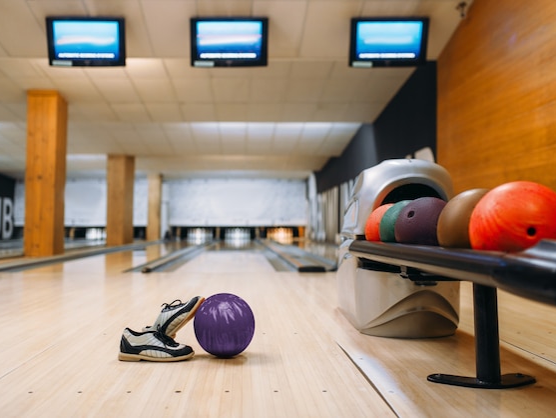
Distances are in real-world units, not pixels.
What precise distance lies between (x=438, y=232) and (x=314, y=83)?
4.72m

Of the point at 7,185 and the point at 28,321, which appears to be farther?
the point at 7,185

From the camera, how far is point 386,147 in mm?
6816

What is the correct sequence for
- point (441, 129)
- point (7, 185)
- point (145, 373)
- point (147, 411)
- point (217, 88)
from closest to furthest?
point (147, 411), point (145, 373), point (441, 129), point (217, 88), point (7, 185)

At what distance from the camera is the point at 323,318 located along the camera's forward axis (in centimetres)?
247

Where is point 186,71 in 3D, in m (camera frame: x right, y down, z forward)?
(-1.03, -1.54, 5.59)

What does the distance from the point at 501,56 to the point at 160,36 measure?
2940 mm

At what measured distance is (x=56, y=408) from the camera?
1222 mm

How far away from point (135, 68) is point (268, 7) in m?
2.00

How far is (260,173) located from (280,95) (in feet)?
28.1

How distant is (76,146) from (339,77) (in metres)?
6.19

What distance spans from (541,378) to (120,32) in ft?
13.5

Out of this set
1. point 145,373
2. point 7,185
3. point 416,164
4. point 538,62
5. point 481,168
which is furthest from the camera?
point 7,185

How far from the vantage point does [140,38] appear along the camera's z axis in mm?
4636

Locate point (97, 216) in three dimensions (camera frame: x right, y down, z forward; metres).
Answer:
(-5.85, 0.24, 16.21)

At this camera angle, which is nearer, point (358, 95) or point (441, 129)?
point (441, 129)

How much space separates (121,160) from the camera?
10631 mm

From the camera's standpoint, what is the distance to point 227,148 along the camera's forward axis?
9754 mm

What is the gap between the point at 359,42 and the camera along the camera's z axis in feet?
14.2

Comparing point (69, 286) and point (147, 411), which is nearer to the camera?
point (147, 411)

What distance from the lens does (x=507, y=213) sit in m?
1.08

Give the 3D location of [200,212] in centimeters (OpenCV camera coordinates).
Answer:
(-254, 11, 1626)

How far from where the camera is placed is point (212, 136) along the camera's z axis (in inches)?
353
